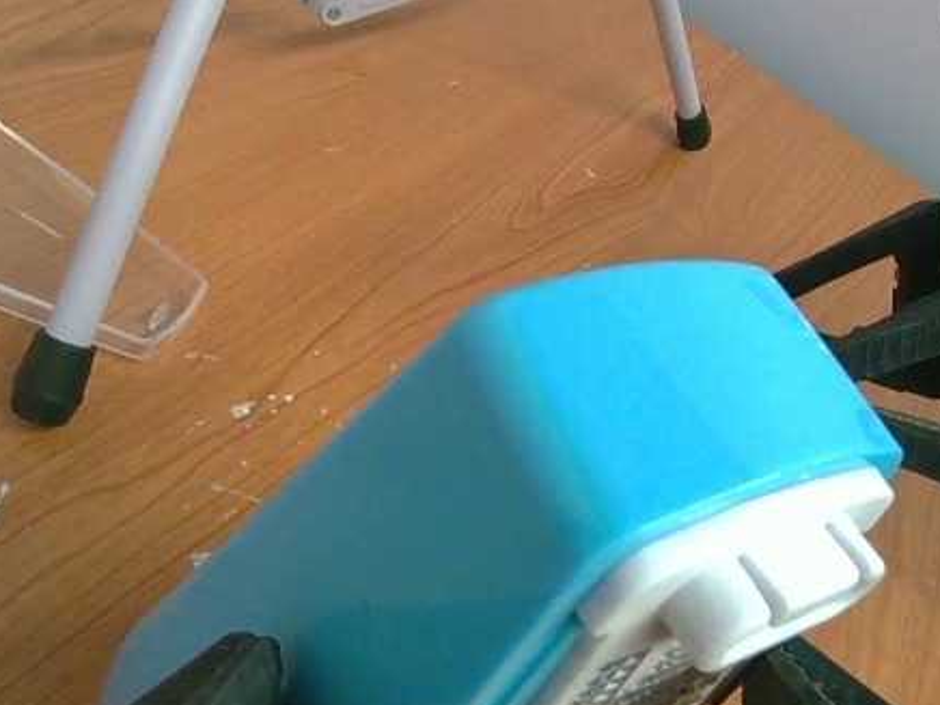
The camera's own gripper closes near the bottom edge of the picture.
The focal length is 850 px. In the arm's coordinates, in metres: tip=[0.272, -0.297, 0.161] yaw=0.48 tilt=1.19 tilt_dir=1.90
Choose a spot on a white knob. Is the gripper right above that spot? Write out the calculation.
White knob: pixel (792, 581)
Going straight down, the gripper lands at: (509, 686)
Gap right in the image: about 0.009 m
Gap up in the image: about -0.005 m (as if seen from straight overhead; perspective puts the point's pixel above the landing spot)
Image right, in the arm's axes = (cos(yaw), sin(yaw)) = (cos(0.48), sin(0.48)) = (0.887, 0.462)
Image up, in the arm's axes = (-sin(yaw), cos(yaw)) = (-0.462, 0.887)
Move = gap right * image right + gap up * image up = 0.009 * (0.887, 0.462) + (-0.005) * (-0.462, 0.887) = (0.010, 0.000) m
New position = tip + move = (0.272, -0.297) + (0.010, 0.000) = (0.282, -0.297) m
Length of the move = sqrt(0.010^2 + 0.000^2) = 0.010 m
Lined up (within 0.02 m)? 0.010 < 0.02, so yes
